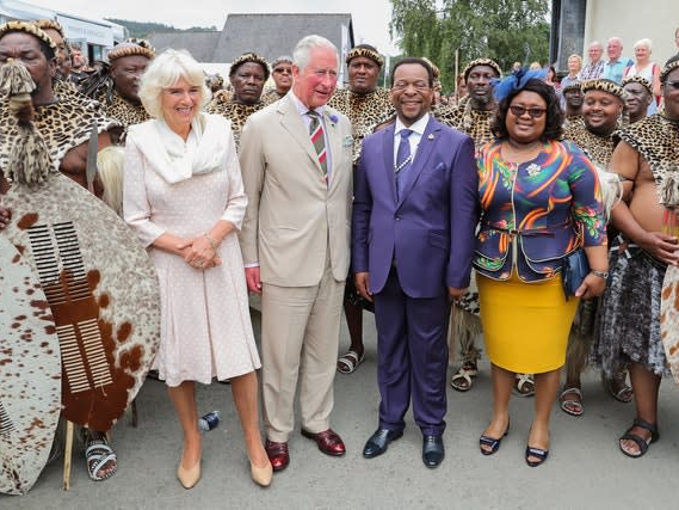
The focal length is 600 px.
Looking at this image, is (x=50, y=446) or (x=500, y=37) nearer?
(x=50, y=446)

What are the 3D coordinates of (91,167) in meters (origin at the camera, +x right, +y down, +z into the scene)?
(-1.16, -0.41, 2.84)

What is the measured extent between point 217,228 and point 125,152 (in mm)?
531

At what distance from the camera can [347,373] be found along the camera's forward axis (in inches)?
173

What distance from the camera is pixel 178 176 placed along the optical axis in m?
2.67

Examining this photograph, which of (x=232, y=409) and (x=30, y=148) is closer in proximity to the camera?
(x=30, y=148)

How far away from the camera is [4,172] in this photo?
9.08ft

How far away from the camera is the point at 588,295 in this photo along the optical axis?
9.96 feet

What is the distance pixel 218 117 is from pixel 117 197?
0.68 metres

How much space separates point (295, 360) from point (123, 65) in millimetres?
2626

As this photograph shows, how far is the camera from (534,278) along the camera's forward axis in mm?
2984

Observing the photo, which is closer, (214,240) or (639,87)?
(214,240)

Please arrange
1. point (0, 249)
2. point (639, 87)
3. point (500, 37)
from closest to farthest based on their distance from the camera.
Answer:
point (0, 249) → point (639, 87) → point (500, 37)

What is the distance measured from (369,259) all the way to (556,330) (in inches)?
40.8

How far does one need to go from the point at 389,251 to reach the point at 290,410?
1.02 metres

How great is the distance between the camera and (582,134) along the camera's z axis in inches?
170

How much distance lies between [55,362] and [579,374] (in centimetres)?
312

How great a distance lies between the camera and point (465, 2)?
3321 cm

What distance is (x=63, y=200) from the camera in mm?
2705

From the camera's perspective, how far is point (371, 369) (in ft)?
14.7

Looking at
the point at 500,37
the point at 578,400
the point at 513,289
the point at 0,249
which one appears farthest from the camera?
the point at 500,37

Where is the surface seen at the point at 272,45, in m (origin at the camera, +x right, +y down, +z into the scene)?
(-6.17, -19.29, 55.79)

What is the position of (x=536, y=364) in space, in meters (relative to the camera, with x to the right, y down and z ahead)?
(1.03, 0.57, 3.13)
